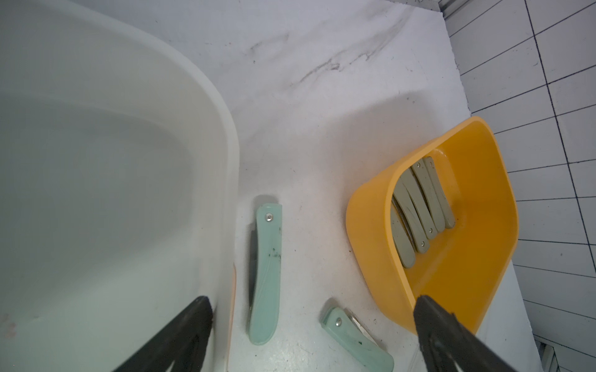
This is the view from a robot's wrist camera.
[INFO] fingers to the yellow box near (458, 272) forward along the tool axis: 123 mm.
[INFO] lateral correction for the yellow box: Right by 184 mm.
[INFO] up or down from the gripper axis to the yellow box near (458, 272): Down.
